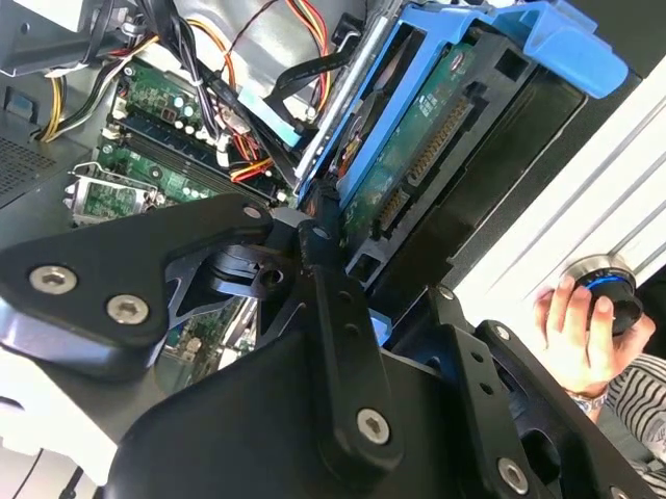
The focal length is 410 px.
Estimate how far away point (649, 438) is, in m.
0.624
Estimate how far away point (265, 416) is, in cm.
6.3
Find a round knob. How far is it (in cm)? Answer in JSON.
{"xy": [604, 286], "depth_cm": 39.5}
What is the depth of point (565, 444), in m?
0.089
